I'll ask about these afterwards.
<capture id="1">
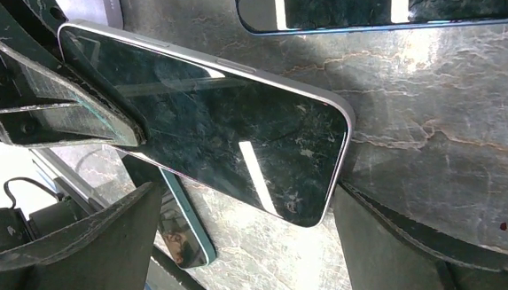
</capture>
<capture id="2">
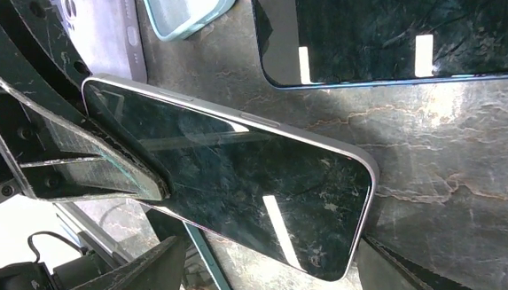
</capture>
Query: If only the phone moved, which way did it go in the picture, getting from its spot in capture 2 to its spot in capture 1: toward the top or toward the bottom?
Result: Toward the top.
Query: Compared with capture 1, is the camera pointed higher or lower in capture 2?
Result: Higher.
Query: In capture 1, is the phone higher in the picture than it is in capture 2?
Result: Yes.
